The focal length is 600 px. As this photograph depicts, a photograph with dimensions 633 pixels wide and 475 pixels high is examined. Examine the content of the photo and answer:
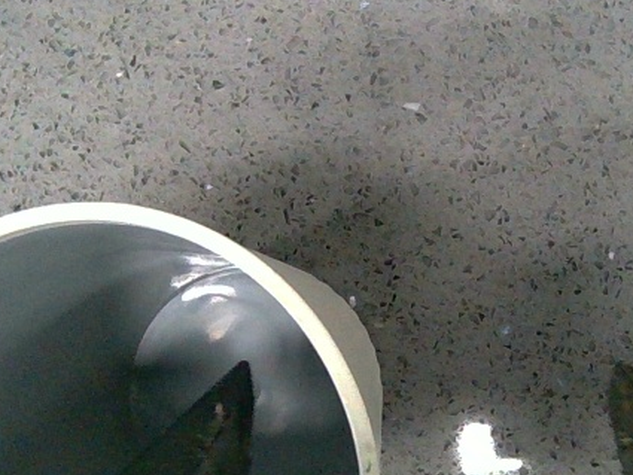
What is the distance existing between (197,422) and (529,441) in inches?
4.51

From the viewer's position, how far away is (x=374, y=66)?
17.9cm

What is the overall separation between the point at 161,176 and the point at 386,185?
0.222ft

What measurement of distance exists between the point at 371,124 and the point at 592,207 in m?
0.069

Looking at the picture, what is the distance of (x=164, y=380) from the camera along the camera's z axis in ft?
0.578

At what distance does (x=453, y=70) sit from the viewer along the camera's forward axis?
6.91 inches

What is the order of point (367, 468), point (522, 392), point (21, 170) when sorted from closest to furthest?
point (367, 468)
point (522, 392)
point (21, 170)

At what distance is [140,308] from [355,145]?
0.076 m

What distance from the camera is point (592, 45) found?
0.171 meters

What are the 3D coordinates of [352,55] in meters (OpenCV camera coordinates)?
(0.011, -0.055, 0.180)

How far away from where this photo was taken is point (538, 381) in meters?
0.163

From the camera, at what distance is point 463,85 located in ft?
0.573

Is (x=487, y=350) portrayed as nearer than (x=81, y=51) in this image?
Yes

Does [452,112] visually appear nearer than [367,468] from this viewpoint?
No

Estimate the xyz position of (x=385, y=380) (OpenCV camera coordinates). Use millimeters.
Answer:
(20, 41, 169)

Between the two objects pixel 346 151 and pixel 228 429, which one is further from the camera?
pixel 346 151

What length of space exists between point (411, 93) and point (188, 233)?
0.113 metres

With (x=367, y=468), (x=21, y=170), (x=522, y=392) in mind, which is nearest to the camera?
(x=367, y=468)

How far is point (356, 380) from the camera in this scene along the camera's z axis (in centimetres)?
7.9

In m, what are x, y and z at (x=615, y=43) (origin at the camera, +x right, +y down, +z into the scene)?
(0.090, -0.058, 0.170)

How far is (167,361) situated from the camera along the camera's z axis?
0.177 meters

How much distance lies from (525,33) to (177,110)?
4.24 inches

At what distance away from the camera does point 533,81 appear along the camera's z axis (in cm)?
17.2
